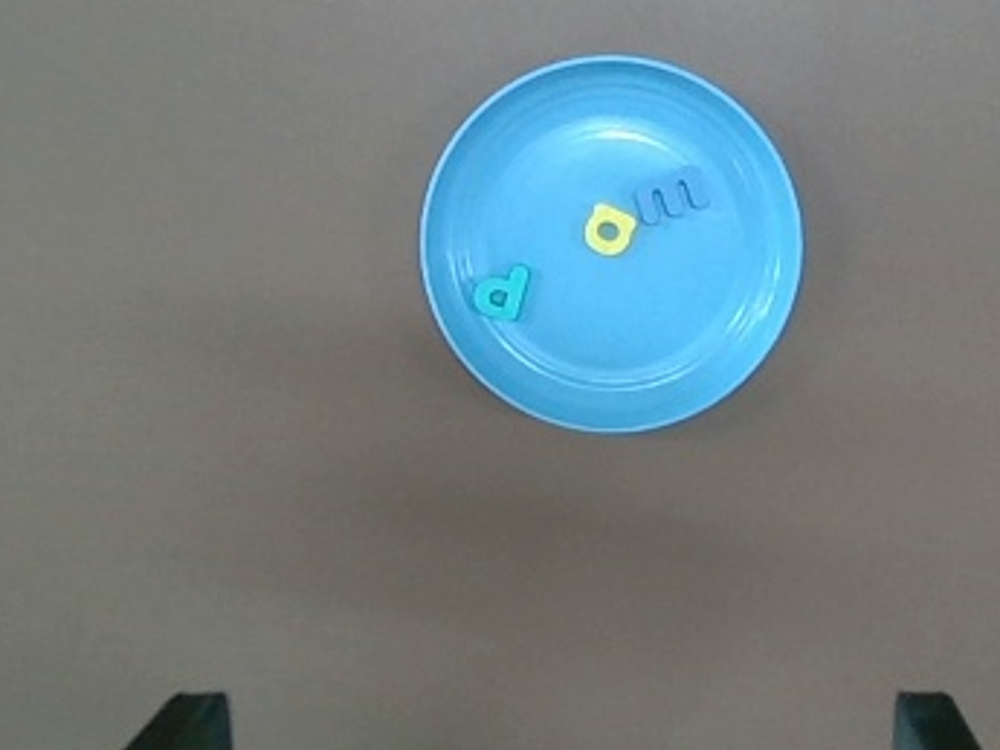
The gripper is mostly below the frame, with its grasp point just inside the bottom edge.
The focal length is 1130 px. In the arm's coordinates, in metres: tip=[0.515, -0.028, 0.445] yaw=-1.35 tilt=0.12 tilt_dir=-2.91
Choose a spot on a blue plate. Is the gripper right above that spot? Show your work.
Blue plate: at (613, 224)
Going straight down, the gripper lands at: (617, 242)
Offset right in the image: about -0.002 m
Offset up in the image: about 0.010 m
Image right, in the arm's axes = (cos(yaw), sin(yaw)) = (cos(-1.35), sin(-1.35)) = (0.219, -0.976)
Image up, in the arm's axes = (-sin(yaw), cos(yaw)) = (0.976, 0.219)
Move = offset right * image right + offset up * image up = -0.002 * (0.219, -0.976) + 0.010 * (0.976, 0.219) = (0.009, 0.004) m
Target = tip + move = (0.515, -0.028) + (0.009, 0.004) = (0.524, -0.024) m
Length of the move = sqrt(0.009^2 + 0.004^2) = 0.010 m
Lined up (within 0.02 m)? 0.010 < 0.02, so yes
